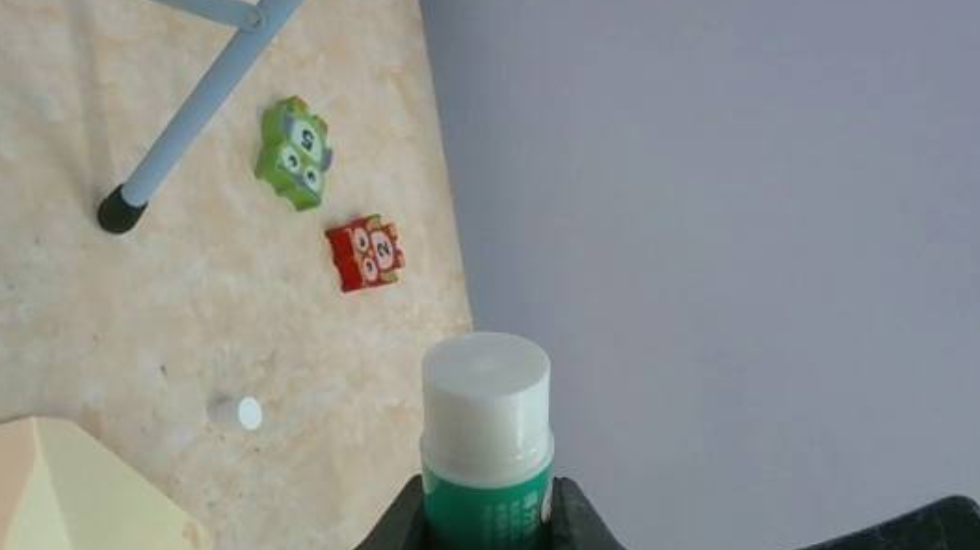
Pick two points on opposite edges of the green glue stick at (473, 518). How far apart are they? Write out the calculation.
Physical span ≈ 1.8 cm
Edge pixels: (426, 518), (547, 518)
Span in the image = 547 - 426 = 121 px
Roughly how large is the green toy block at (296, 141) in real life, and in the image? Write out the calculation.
Physical span ≈ 7.4 cm
Edge pixels: (288, 199), (303, 100)
Span in the image = sqrt((303 - 288)^2 + (199 - 100)^2) = 100 px
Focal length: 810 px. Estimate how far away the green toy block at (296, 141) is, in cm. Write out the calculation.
Depth = focal length * physical span / span in the image = 810 * 7.4 / 100 = 59.9 cm
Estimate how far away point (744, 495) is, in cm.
74.5
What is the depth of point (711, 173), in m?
0.736
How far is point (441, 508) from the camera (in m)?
0.118
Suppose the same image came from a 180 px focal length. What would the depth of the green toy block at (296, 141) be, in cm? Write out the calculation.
Depth = focal length * physical span / span in the image = 180 * 7.4 / 100 = 13.3 cm
